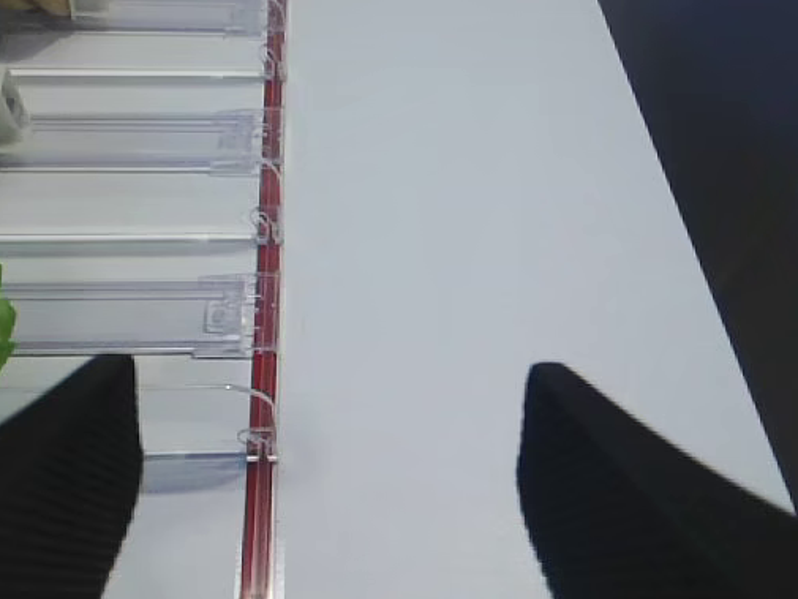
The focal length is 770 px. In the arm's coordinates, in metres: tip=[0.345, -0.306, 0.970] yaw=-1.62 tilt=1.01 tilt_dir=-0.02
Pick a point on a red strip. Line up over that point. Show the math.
Red strip: pixel (264, 359)
Going straight down, the gripper lands at: (350, 586)
Offset right in the picture: about -0.031 m
Offset up in the picture: about 0.075 m
Picture right, in the arm's axes = (cos(yaw), sin(yaw)) = (cos(-1.62), sin(-1.62)) = (-0.049, -0.999)
Picture up, in the arm's axes = (-sin(yaw), cos(yaw)) = (0.999, -0.049)
Move = offset right * picture right + offset up * picture up = -0.031 * (-0.049, -0.999) + 0.075 * (0.999, -0.049) = (0.076, 0.027) m
New position = tip + move = (0.345, -0.306) + (0.076, 0.027) = (0.421, -0.279) m
Length of the move = sqrt(0.076^2 + 0.027^2) = 0.081 m
Lined up to begin with (within 0.02 m)? 0.081 >= 0.02, so no
